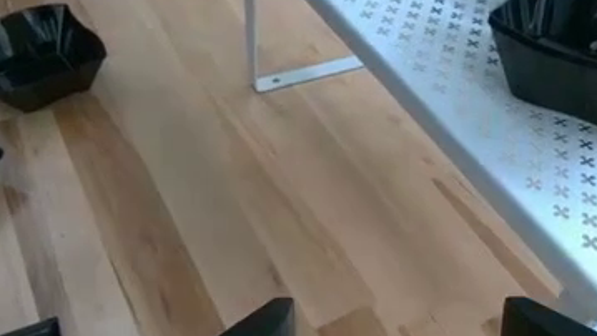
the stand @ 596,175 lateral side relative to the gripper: Right
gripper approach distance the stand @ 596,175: 4.7 inches
